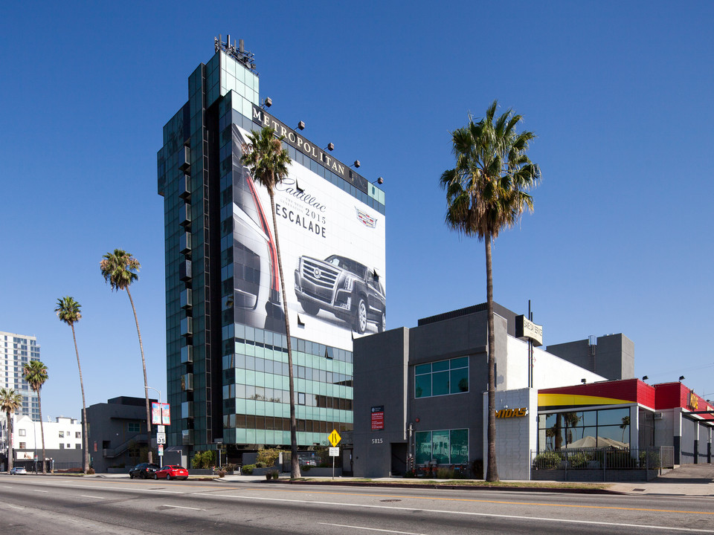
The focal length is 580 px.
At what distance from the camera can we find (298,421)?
7400 centimetres

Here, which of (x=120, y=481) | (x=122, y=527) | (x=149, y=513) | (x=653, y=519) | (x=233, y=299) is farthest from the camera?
(x=233, y=299)

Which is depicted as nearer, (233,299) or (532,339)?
(532,339)

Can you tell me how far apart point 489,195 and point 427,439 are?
1673cm

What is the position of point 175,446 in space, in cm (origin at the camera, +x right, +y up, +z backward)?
(-2223, -2196, -7112)

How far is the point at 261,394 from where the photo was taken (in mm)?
68875

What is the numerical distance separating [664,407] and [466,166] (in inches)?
742

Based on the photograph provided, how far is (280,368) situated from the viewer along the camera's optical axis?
236 feet

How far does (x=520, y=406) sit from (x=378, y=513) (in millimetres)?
18469

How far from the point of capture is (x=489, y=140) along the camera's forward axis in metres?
28.7

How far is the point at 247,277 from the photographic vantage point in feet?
228

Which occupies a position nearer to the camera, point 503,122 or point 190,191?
point 503,122

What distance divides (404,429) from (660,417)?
15225mm

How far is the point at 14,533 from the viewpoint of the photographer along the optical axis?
586 inches

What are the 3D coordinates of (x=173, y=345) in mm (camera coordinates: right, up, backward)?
(-23695, -10045, -74875)

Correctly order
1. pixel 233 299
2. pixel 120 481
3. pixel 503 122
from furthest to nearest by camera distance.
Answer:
1. pixel 233 299
2. pixel 120 481
3. pixel 503 122

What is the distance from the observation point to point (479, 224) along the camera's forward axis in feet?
94.4

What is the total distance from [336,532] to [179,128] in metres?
74.1

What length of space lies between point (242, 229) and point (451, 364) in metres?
40.6

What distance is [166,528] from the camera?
14.6 m

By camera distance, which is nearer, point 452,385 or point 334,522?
point 334,522

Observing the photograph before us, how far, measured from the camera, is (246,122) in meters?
73.8

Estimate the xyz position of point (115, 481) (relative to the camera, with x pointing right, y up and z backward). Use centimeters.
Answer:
(-1760, -1565, -4225)
